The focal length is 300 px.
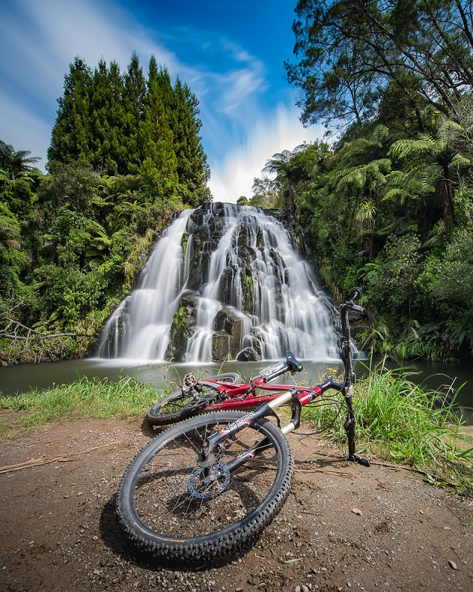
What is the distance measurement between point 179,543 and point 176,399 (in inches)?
81.4

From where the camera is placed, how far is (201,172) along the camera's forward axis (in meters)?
26.0

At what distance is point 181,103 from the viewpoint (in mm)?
27266

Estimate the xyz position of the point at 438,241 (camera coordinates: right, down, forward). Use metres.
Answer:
(6.59, -1.79, 9.71)

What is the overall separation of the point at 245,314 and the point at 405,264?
5.89m

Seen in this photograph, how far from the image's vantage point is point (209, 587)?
53.8 inches

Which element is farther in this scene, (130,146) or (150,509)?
(130,146)

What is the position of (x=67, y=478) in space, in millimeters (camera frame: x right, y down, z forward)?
(-1323, 1427, 2324)

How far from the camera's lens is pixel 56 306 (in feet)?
48.6

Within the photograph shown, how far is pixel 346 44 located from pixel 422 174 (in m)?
8.18

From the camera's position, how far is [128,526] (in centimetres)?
154

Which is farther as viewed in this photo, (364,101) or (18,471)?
(364,101)

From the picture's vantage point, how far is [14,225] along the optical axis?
15.6 meters

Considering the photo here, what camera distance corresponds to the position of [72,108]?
24078 millimetres

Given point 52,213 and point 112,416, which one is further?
point 52,213

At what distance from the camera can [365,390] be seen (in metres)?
3.57

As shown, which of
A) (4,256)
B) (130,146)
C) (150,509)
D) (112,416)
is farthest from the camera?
(130,146)

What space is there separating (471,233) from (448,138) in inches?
121

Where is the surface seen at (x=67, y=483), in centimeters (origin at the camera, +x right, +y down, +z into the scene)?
(-128, 142, 224)

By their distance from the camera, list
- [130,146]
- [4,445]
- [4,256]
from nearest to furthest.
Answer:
1. [4,445]
2. [4,256]
3. [130,146]

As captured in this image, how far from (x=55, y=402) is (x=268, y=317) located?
8.91 m

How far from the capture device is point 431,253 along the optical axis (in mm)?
9875

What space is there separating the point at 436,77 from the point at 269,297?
1075cm
